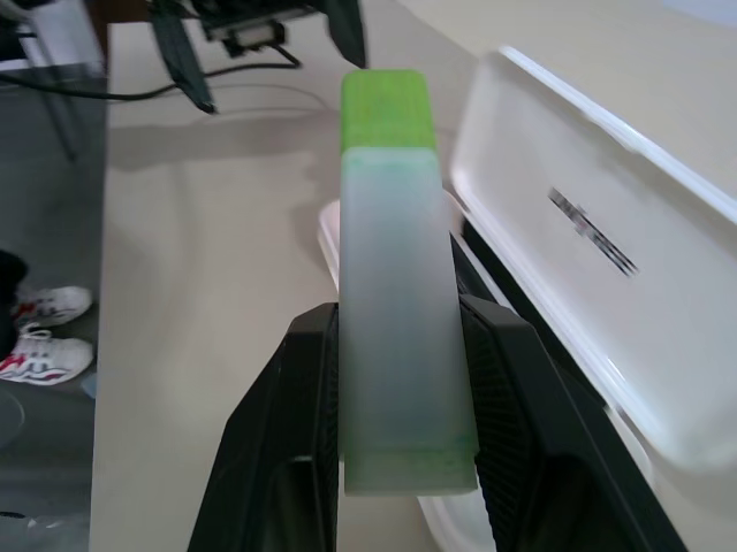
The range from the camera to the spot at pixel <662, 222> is 0.16 metres.
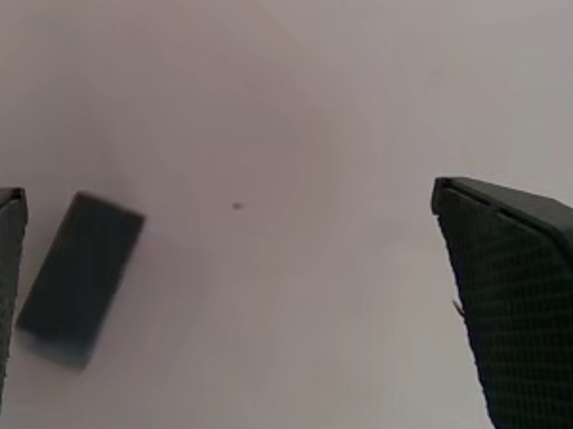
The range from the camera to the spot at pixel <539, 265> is 0.08 metres.
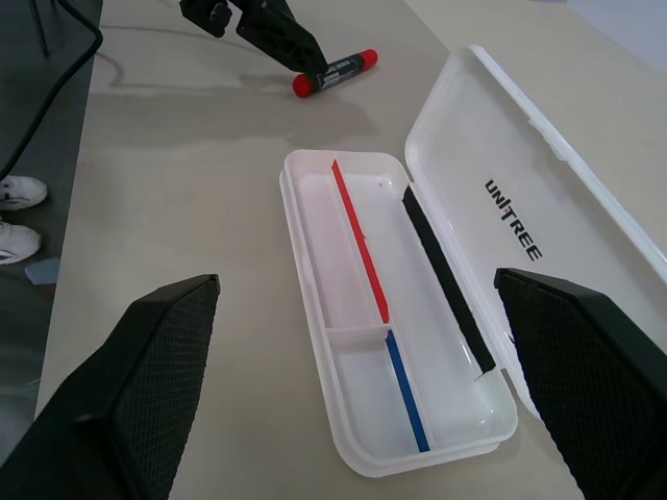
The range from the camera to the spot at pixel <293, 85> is 0.36 metres.
